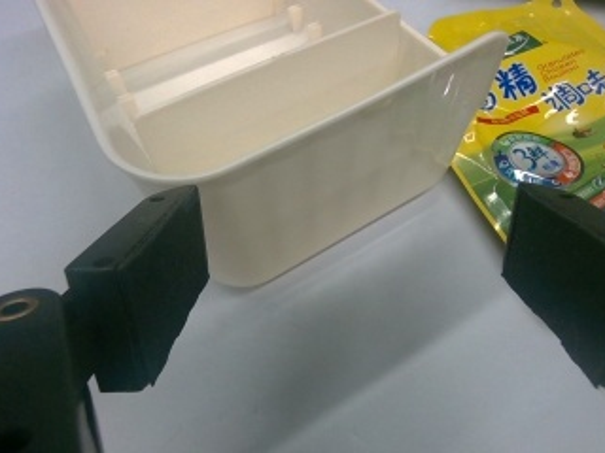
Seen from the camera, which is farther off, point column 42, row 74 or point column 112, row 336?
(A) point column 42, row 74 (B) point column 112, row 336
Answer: (A) point column 42, row 74
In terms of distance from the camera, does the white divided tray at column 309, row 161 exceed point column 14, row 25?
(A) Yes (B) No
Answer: (B) No
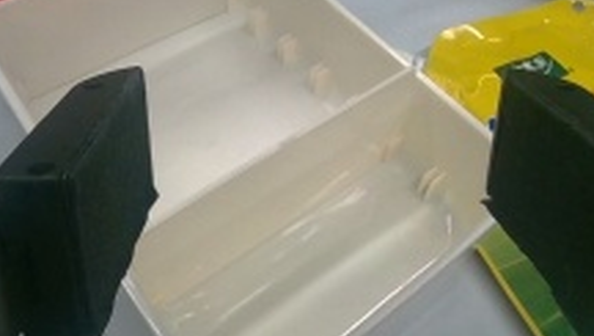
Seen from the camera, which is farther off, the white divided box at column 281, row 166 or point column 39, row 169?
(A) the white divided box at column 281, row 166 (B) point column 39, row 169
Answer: (A) the white divided box at column 281, row 166
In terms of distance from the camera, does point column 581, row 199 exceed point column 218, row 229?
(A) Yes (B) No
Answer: (B) No
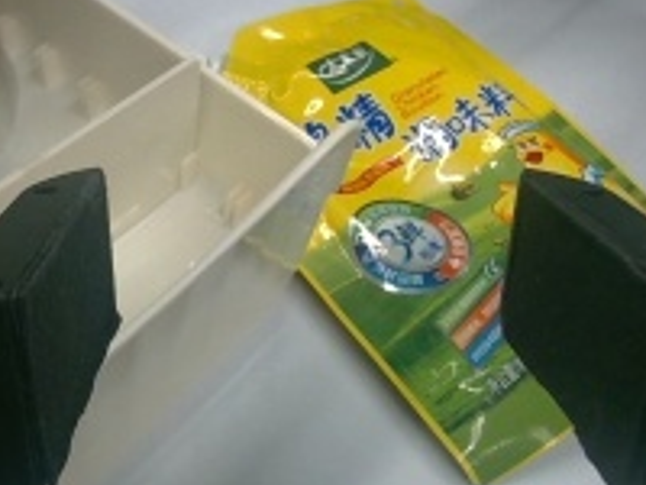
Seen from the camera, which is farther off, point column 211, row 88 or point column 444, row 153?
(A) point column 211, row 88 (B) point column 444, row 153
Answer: (B) point column 444, row 153
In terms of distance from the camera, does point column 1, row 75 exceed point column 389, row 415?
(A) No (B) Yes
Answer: (B) Yes
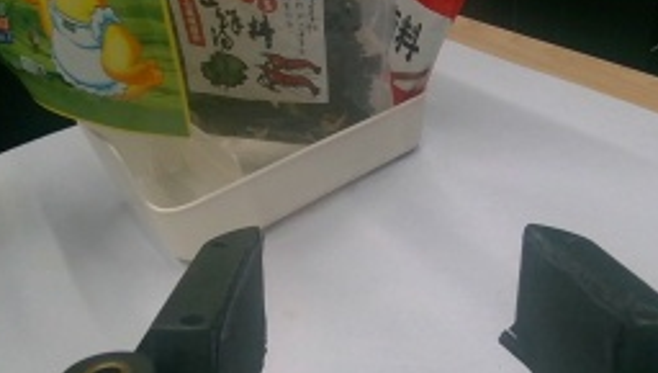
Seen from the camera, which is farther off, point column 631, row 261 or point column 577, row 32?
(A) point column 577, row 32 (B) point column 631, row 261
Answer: (A) point column 577, row 32
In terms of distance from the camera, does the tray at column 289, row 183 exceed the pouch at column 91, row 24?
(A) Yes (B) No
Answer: (A) Yes
